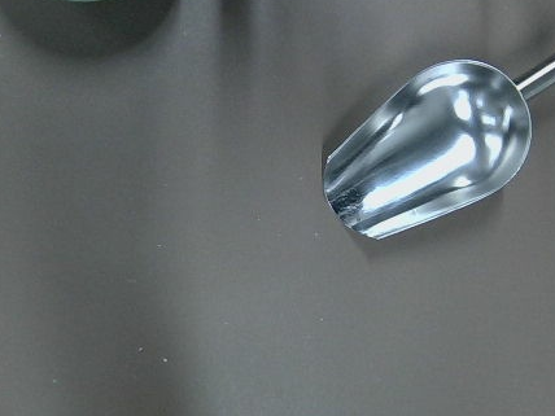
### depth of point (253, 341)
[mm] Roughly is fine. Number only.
436

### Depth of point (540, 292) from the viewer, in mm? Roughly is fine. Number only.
448

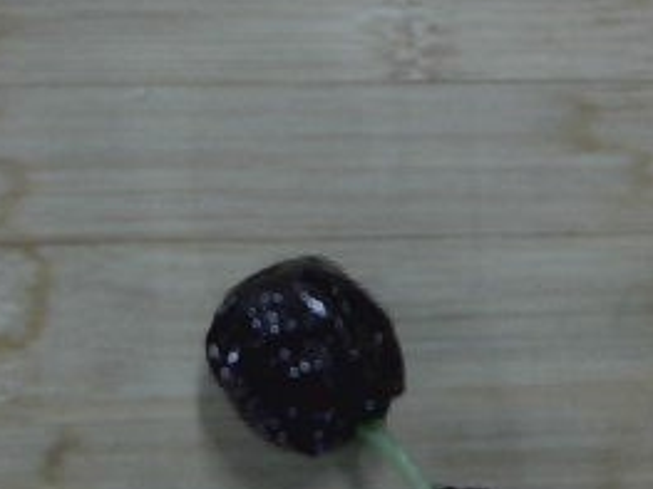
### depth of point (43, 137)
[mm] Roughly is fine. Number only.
169

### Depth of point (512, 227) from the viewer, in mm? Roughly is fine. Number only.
171

